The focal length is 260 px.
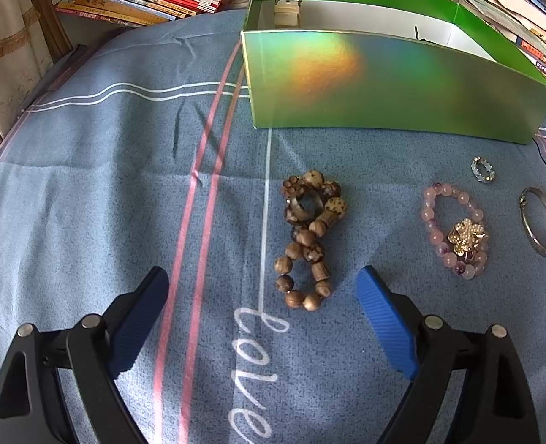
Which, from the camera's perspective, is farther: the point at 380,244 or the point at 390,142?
the point at 390,142

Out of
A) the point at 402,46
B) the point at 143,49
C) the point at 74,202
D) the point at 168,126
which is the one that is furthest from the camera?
the point at 143,49

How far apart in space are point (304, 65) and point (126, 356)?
0.156 m

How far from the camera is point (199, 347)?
110mm

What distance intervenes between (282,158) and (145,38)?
31.8cm

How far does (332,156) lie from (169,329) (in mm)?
137

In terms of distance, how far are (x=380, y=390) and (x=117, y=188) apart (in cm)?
19.4

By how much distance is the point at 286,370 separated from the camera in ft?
0.341

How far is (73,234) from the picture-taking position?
0.139 metres

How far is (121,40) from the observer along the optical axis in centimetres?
28.8

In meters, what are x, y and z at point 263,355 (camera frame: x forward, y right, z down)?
(0.108, -0.004, 0.061)

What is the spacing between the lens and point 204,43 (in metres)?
0.245

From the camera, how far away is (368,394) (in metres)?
0.096

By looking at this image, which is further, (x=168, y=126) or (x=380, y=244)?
(x=168, y=126)

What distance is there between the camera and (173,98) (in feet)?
0.647

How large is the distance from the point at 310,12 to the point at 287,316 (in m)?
0.319

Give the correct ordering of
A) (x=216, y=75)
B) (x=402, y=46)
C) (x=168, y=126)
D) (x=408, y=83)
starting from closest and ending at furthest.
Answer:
(x=402, y=46) → (x=408, y=83) → (x=168, y=126) → (x=216, y=75)

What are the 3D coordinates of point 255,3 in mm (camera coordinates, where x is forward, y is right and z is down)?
(156, -12, -178)

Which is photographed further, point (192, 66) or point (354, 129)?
point (192, 66)

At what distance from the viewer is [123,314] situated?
0.072 m

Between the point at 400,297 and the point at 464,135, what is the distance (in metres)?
0.168

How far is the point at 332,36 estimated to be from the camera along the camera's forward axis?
4.14 inches

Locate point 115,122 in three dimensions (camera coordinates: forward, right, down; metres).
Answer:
(0.182, -0.136, -0.083)
